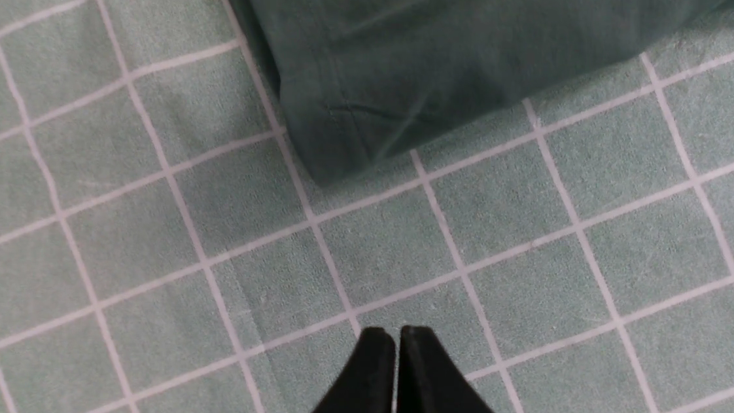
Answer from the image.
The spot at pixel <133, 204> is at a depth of 24 cm.
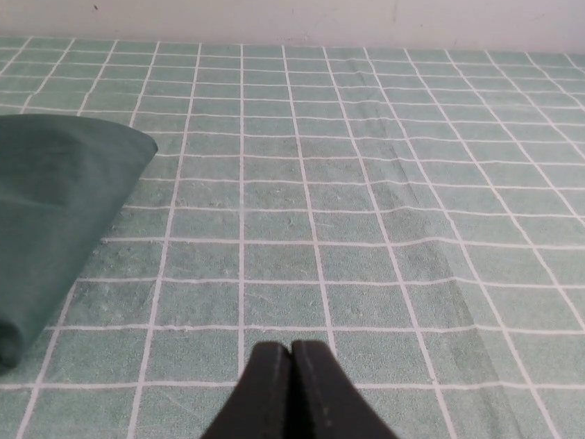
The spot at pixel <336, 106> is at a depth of 61 cm.
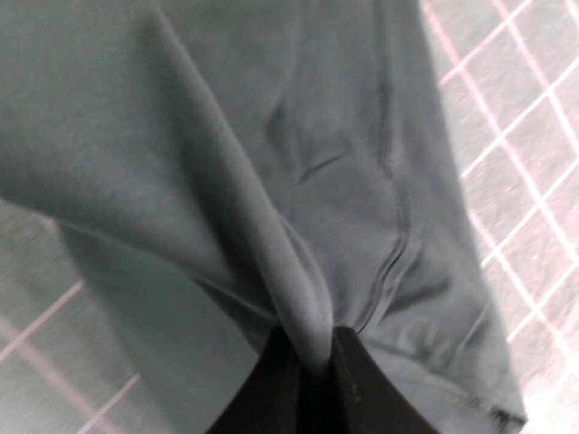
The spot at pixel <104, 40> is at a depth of 23 cm.
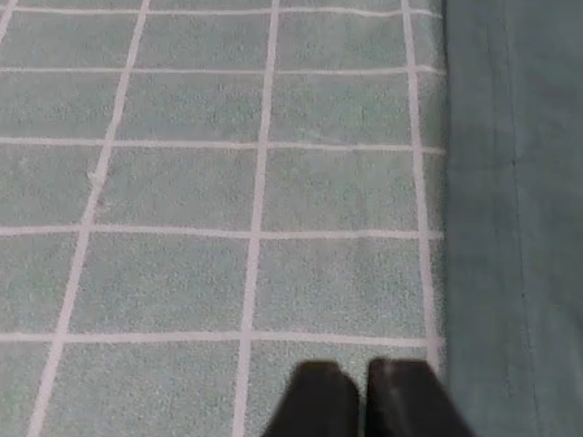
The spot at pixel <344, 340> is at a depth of 30 cm.
